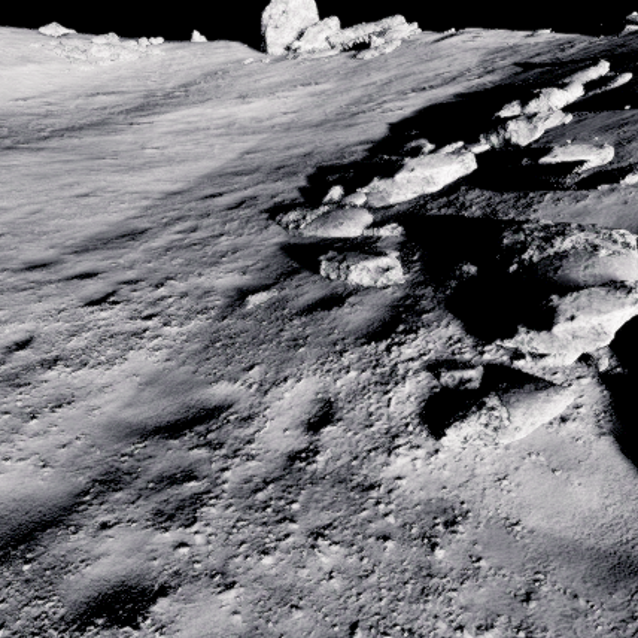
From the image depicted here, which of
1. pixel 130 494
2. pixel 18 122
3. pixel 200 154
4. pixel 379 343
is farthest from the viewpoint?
pixel 18 122

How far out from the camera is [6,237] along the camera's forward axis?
9.05 metres

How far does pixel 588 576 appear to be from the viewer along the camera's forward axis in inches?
128

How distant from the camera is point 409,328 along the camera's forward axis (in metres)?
5.39

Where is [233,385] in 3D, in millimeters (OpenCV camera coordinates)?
(-928, 719, 4977)

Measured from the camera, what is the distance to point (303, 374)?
4982 millimetres

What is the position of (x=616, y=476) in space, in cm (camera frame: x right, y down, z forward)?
(225, 123, 385)

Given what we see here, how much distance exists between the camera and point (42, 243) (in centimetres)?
886

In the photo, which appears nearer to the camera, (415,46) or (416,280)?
(416,280)

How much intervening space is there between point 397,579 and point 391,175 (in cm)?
715

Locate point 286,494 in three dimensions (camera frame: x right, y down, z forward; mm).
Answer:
(-275, 1482, 3867)

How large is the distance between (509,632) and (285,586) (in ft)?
4.65

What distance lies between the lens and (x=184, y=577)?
3154 mm

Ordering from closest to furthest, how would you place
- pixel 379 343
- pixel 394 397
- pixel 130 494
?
pixel 130 494 < pixel 394 397 < pixel 379 343

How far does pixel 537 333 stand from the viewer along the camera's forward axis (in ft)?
15.5

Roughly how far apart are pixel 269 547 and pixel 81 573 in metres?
1.42

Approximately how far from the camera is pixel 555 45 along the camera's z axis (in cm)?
1864

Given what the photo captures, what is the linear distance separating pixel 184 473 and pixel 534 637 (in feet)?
9.37

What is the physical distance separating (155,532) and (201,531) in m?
0.38

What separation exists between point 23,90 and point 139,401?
26.7m

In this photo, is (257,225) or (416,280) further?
(257,225)

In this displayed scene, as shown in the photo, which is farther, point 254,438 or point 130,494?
point 254,438

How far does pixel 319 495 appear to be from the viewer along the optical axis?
3.86 metres
